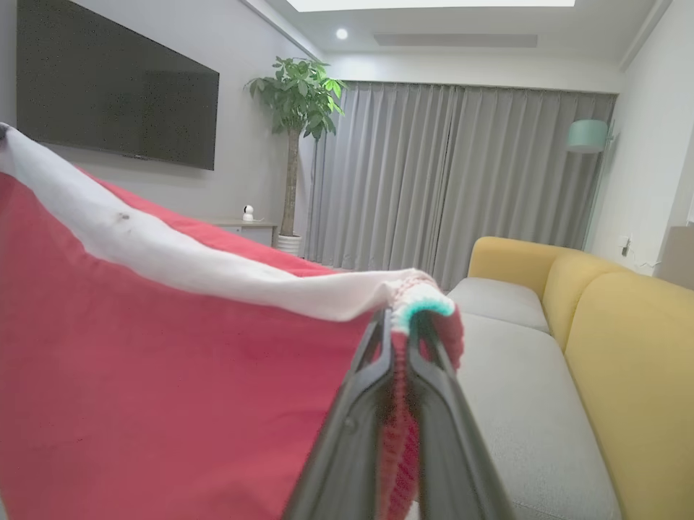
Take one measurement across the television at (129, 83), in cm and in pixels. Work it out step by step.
Actual size: about 117.6 cm
Edges: (16, 64), (216, 98)
Size in pixels = sqrt((216 - 16)^2 + (98 - 64)^2) = 203 px
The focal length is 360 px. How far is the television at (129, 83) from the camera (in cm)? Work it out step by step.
Distance = focal length * actual size / size in pixels = 360 * 117.6 / 203 = 208.6 cm
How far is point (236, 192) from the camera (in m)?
3.142
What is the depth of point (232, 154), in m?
3.004
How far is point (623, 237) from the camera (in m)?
2.155
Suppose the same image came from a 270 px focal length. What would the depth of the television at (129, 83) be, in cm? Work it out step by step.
Distance = focal length * actual size / size in pixels = 270 * 117.6 / 203 = 156.4 cm
